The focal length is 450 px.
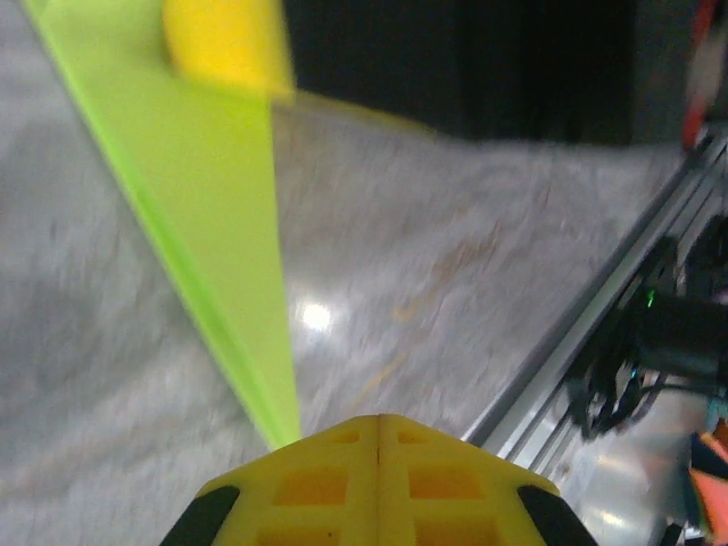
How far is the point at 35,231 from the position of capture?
93 mm

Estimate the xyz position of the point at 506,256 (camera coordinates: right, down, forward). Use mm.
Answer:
(68, -8, 220)

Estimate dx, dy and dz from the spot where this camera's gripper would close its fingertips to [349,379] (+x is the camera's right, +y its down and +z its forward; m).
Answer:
(-0.008, 0.003, 0.067)

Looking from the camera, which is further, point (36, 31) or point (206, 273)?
point (206, 273)

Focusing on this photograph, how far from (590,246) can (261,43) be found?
0.874 ft

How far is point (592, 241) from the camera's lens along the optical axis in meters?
0.290

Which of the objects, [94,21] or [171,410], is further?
[171,410]

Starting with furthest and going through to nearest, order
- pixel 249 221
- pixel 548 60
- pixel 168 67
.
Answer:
1. pixel 249 221
2. pixel 168 67
3. pixel 548 60

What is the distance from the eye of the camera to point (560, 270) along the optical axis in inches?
10.40

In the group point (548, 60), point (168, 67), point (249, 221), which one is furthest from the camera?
point (249, 221)

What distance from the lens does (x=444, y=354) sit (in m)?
0.196

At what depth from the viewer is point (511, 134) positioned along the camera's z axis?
9.3cm

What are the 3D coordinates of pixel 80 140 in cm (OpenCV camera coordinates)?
(-6.3, -2.9, 9.6)

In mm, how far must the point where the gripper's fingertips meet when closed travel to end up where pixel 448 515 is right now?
37

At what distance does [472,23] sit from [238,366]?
0.104 metres

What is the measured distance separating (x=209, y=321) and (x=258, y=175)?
4.2 centimetres

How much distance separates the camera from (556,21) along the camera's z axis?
7.8cm

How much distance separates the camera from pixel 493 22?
83 millimetres

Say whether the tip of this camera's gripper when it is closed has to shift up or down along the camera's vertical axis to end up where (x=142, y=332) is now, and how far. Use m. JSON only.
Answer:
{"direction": "up", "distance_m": 0.020}

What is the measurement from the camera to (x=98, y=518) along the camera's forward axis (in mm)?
109

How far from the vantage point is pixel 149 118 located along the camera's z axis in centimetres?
10.4

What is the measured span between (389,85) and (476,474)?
0.068 metres

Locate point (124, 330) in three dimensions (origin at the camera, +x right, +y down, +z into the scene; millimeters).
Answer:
(-59, 14, 107)

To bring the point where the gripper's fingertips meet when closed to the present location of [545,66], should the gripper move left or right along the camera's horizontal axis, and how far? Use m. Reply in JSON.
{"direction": "right", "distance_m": 0.032}

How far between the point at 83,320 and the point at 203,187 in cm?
4.2

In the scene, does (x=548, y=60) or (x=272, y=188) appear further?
(x=272, y=188)

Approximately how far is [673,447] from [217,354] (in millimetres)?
620
